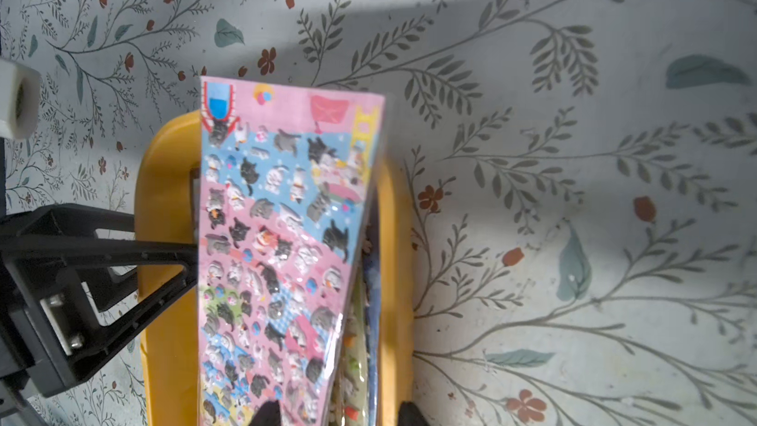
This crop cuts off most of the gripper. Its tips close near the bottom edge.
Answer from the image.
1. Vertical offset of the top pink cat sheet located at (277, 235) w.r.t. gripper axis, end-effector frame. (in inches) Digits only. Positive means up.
1
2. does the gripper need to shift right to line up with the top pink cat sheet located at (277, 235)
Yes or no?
No
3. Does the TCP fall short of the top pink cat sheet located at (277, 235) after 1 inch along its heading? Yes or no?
Yes
